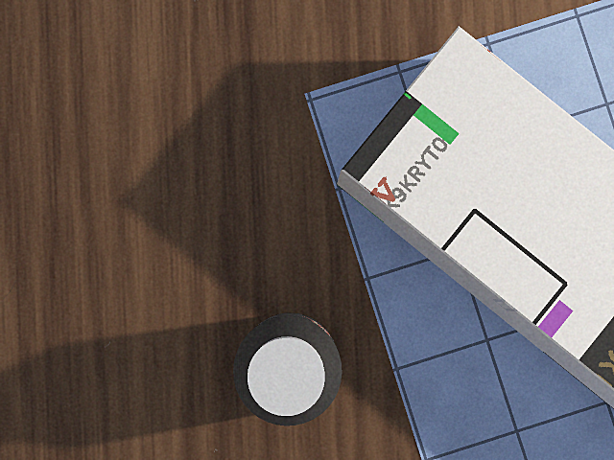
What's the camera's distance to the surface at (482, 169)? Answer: 43.3 cm, roughly.
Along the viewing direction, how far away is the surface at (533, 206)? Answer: Maybe 43.2 cm.
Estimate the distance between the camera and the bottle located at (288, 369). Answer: It's roughly 40.3 cm from the lens.
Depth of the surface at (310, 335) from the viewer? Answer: 42.2 cm, roughly.
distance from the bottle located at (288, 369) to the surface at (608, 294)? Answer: Roughly 13.8 cm in a straight line.
